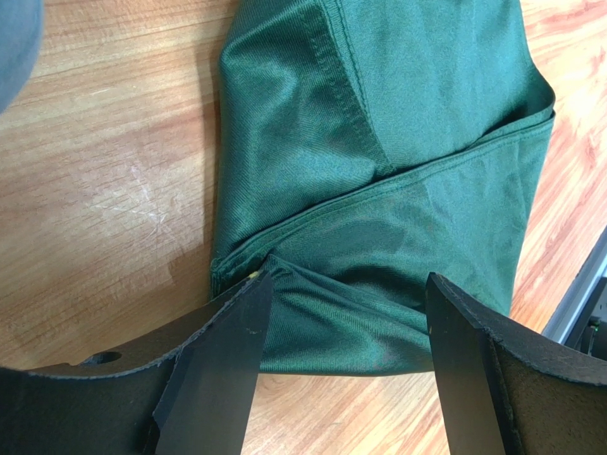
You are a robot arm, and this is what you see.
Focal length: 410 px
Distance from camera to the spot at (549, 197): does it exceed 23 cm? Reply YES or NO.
YES
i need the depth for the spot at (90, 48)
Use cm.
11.9
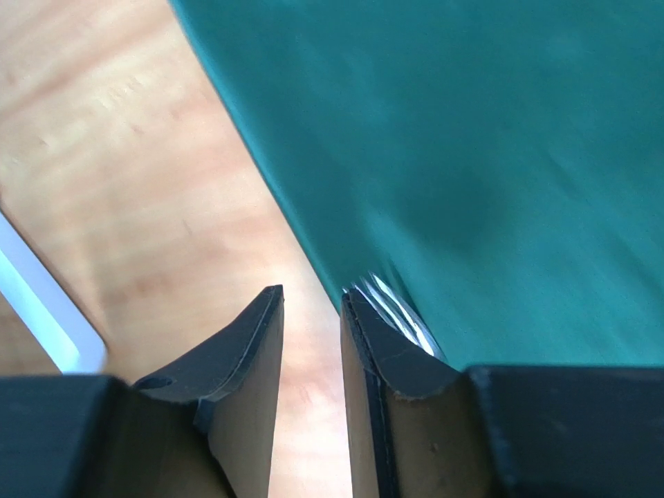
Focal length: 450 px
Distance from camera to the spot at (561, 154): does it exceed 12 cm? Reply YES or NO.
YES
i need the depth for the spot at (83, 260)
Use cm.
29.4
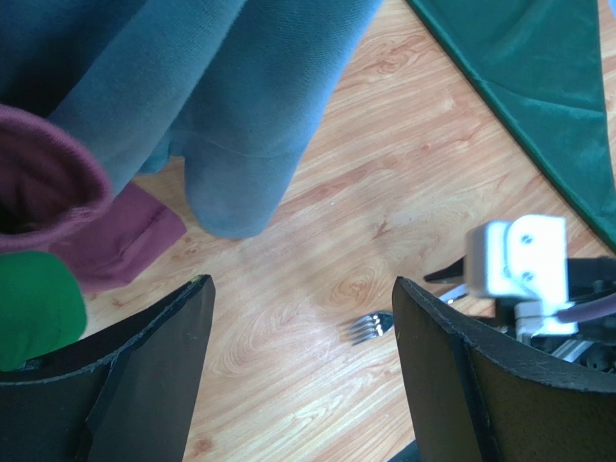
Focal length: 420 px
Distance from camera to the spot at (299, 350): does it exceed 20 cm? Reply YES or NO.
YES
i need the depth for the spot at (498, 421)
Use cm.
6.8
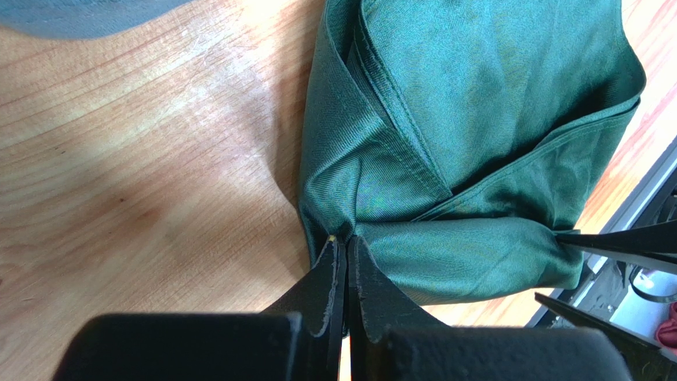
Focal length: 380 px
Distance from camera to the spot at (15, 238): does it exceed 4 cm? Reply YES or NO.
YES
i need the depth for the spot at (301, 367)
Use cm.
3.7
